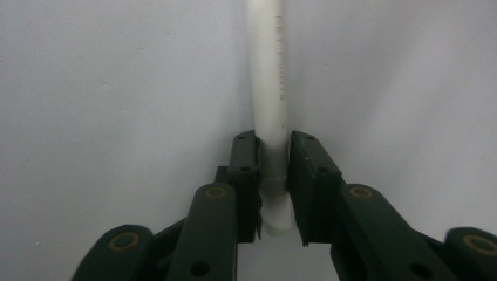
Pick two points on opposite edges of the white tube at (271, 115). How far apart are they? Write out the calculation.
Real size ≈ 1.1 cm
Edges: (254, 116), (286, 115)
Size in the image = √((286 - 254)² + (116 - 115)²) = 32 px
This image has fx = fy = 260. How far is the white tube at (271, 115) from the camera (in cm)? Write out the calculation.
Depth = focal length · real size / size in the image = 260 · 1.1 / 32 = 8.9 cm
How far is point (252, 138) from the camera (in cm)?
8.6
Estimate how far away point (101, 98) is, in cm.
9.3
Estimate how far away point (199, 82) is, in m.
0.097
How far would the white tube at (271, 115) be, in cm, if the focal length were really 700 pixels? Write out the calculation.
Depth = focal length · real size / size in the image = 700 · 1.1 / 32 = 24.1 cm
